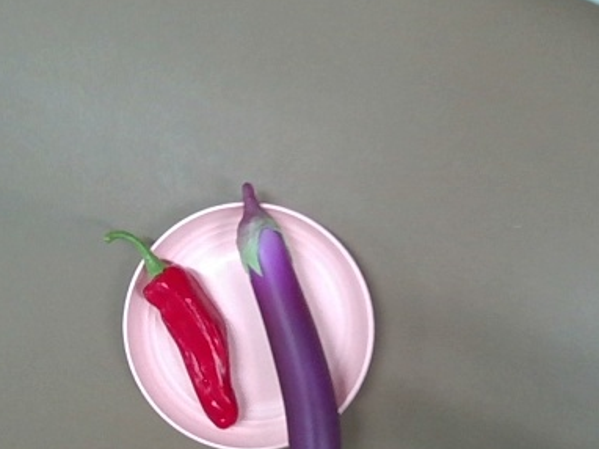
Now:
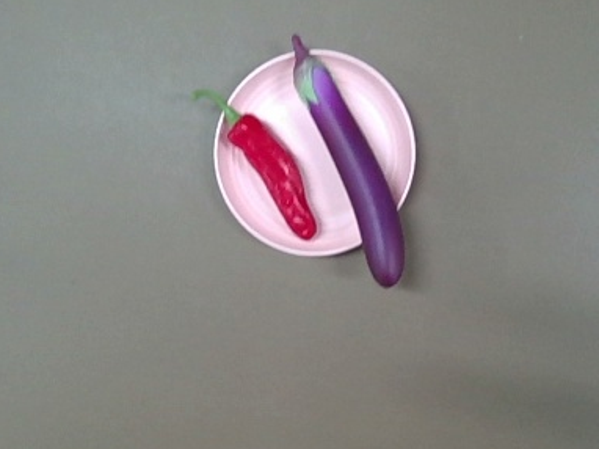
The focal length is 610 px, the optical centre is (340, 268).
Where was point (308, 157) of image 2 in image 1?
[241, 323]
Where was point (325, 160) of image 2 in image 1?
[260, 336]
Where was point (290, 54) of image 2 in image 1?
[239, 203]
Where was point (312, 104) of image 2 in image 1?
[254, 273]
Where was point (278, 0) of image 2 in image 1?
[235, 132]
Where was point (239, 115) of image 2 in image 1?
[162, 265]
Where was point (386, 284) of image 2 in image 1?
out of view
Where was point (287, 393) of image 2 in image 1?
out of view
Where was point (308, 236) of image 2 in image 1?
[225, 424]
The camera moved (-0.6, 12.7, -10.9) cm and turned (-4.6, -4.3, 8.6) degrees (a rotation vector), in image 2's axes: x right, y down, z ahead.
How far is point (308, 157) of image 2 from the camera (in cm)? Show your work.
Same point in image 1: (241, 323)
Lens distortion: small
With the camera's turn undone = (241, 323) rotated by (4.6, 4.3, -8.6) degrees = (293, 284)
Shift in y = 284 − 157 = 127 px
Pixels from centre = 284 − 268 = 16 px
Depth = (focal length × move down − pixels from centre × move ahead) / shift = (610 × 12.7 − 16 × (-10.9)) / 127 = (7747 − (-174.4)) / 127 = 7921.4 / 127 = 62.4 cm
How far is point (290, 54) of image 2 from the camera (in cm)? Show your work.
Same point in image 1: (239, 203)
Lens distortion: small
With the camera's turn undone = (239, 203) rotated by (4.6, 4.3, -8.6) degrees = (272, 167)
Shift in y = 167 − 54 = 113 px
Pixels from centre = 167 − 268 = -101 px
Depth = (focal length × move down − pixels from centre × move ahead) / shift = (610 × 12.7 − (-101) × (-10.9)) / 113 = (7747 − 1100.9) / 113 = 6646.1 / 113 = 58.8 cm
